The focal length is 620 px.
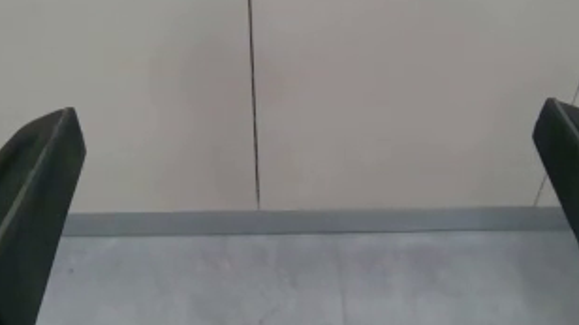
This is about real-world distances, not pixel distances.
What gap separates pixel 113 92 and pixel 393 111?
0.357 metres

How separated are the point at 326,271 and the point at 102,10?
1.737ft

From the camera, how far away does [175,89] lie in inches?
29.96

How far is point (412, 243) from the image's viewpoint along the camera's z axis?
101.8 cm

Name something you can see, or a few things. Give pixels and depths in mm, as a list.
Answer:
- double doors (420, 14): 702 mm

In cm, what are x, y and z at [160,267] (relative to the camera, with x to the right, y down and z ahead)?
(-20.8, 16.9, 98.6)

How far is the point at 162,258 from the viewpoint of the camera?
3.259 feet

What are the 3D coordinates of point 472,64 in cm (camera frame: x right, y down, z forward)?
(22.1, -11.9, 75.1)

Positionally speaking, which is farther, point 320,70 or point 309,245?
point 309,245

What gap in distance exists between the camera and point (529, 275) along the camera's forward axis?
38.43 inches

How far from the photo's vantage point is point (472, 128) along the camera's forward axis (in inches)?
32.31

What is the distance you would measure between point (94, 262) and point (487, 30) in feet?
2.249

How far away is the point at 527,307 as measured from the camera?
3.076ft

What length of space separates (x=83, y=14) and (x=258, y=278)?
0.488 meters

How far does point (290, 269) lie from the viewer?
985 millimetres

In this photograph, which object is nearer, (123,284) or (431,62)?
(431,62)

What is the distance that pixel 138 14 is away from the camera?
68.8cm
